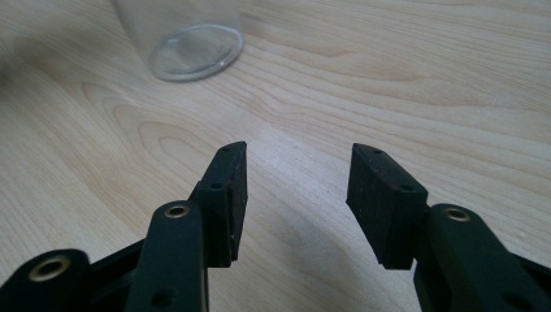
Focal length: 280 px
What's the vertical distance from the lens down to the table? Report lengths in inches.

roughly 4.8 inches

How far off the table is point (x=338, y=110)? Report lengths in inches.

roughly 0.0 inches

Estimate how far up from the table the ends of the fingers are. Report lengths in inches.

roughly 1.1 inches

